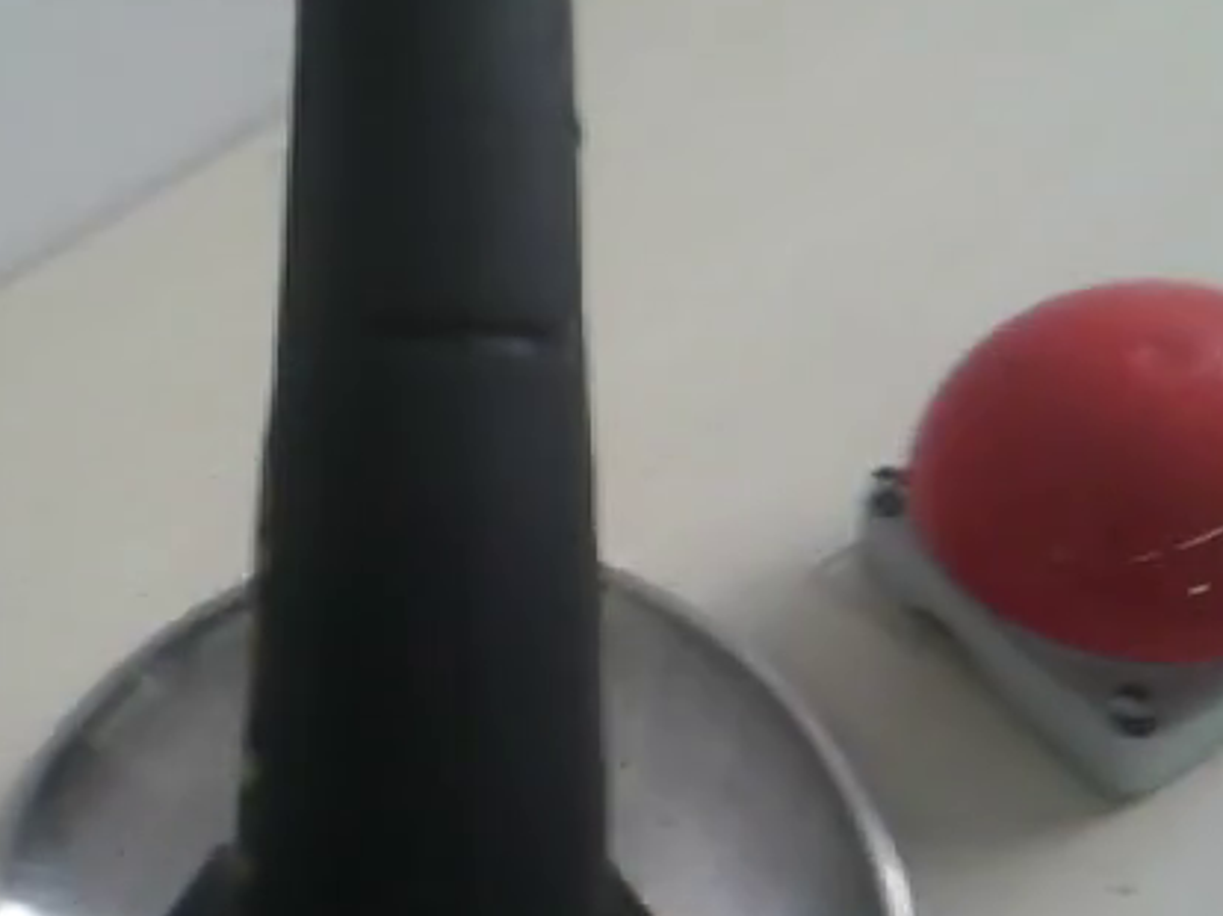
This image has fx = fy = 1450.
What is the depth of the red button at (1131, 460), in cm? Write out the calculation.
Real size: about 7.6 cm
Endpoints: (1131, 285), (1131, 657)
Apparent size = 657 - 285 = 372 px
Depth = focal length * real size / apparent size = 1450 * 7.6 / 372 = 29.6 cm
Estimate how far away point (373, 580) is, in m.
0.073
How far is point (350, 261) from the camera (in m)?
0.078
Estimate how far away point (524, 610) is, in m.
0.074
